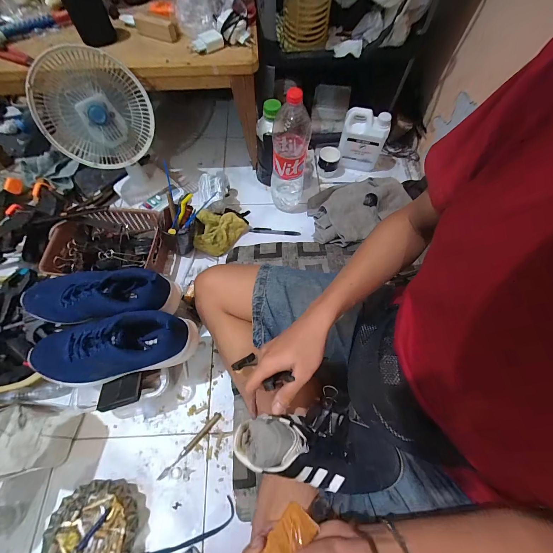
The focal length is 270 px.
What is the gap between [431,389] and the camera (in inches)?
12.45

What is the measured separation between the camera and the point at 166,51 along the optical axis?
59.7 centimetres

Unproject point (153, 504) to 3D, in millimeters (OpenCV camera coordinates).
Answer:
(-229, 425, 505)

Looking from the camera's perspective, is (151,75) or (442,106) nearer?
(151,75)

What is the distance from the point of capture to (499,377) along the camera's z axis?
0.224 meters

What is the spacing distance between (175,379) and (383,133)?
838 millimetres

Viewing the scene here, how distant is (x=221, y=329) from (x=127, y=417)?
28.6cm

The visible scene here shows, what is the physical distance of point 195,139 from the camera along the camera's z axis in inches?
36.03

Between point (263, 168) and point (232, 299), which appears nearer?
point (232, 299)

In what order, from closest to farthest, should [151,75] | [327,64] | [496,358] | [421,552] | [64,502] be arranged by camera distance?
1. [496,358]
2. [421,552]
3. [64,502]
4. [151,75]
5. [327,64]

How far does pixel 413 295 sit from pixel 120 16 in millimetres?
888

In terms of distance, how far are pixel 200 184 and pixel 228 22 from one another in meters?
0.362

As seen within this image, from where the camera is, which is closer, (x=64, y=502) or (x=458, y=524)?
(x=458, y=524)

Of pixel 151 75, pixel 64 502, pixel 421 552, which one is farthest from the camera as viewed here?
pixel 151 75

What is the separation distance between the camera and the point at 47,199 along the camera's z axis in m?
0.690

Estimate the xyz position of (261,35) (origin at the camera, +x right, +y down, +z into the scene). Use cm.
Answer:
(-3.9, -60.9, 68.5)

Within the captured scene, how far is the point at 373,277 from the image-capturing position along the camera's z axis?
1.303 feet

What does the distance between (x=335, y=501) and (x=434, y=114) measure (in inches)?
38.18

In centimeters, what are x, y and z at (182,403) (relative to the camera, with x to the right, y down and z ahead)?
(-20.1, 27.4, 58.4)

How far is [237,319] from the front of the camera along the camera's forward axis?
53.1cm

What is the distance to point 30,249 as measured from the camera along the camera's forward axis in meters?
0.664

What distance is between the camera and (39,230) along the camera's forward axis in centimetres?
64.2

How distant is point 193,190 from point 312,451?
0.755m
